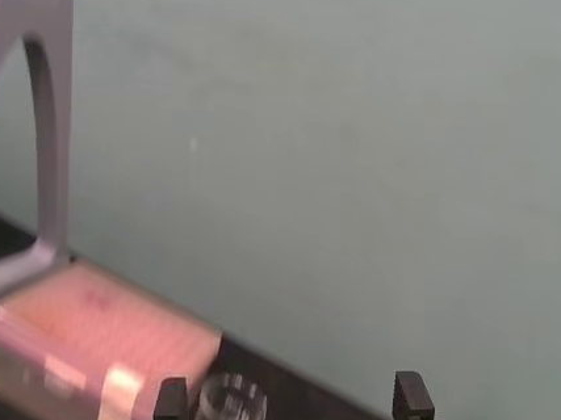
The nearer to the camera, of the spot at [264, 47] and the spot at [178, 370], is the spot at [178, 370].
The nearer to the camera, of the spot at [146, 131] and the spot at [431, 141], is the spot at [431, 141].
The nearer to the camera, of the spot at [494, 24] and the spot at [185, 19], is the spot at [494, 24].
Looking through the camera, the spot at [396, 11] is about 0.600 m away.
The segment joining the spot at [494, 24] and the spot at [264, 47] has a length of 0.267 m.
